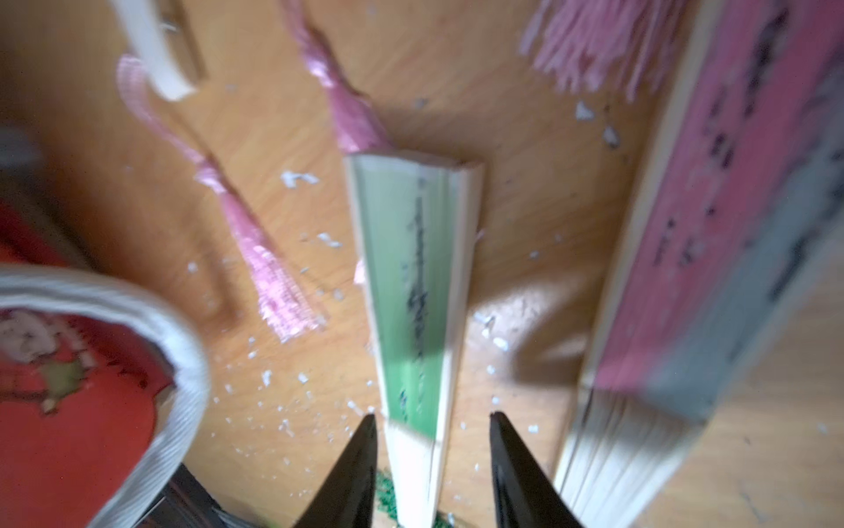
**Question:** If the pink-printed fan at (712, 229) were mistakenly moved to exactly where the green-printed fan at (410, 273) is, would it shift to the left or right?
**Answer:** Left

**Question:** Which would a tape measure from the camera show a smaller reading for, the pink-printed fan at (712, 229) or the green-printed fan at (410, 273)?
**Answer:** The pink-printed fan

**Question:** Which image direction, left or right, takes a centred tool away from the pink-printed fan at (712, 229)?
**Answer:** Left

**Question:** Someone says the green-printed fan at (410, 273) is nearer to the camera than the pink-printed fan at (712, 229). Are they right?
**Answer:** No

